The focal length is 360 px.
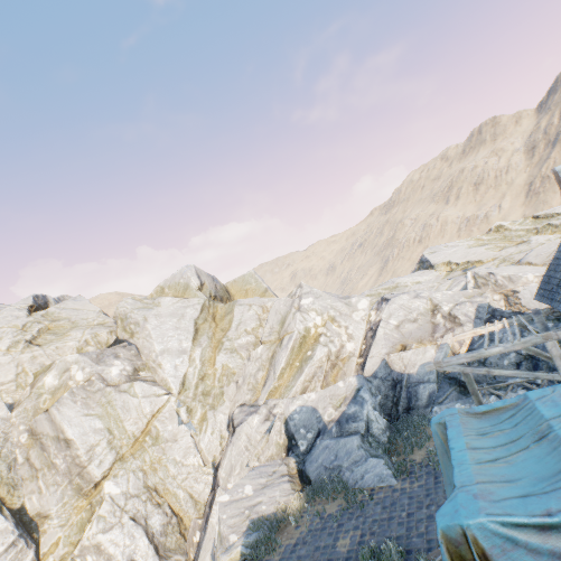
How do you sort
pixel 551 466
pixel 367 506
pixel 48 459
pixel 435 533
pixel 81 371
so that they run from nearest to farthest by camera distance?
pixel 551 466, pixel 435 533, pixel 367 506, pixel 48 459, pixel 81 371

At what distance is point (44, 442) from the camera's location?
20.1m

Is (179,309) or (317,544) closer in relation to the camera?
(317,544)

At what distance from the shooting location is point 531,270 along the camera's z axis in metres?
18.5

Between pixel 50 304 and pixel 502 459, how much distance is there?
37.3 meters

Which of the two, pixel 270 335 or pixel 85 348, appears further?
pixel 85 348

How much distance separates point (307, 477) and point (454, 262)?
66.1 feet

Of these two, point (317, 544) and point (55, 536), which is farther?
point (55, 536)

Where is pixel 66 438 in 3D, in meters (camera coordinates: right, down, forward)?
(-11.88, 8.81, 19.58)

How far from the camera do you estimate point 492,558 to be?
3.93 metres

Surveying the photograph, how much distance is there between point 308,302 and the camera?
21413mm

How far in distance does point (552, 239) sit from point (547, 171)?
5488cm

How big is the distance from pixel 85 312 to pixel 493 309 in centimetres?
2776

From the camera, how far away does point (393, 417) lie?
16054 millimetres

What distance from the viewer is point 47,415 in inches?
802

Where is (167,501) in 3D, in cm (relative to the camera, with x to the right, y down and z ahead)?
(-591, 1155, 1841)

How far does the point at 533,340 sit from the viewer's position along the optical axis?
9487 mm

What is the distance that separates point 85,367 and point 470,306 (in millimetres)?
22531

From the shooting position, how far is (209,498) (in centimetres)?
1786

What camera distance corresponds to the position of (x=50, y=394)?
2167 cm

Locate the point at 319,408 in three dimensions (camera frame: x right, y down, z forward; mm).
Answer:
(1758, 5795, 16090)

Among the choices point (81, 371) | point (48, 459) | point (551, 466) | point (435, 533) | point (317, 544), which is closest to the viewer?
point (551, 466)

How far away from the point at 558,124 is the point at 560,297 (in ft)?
281
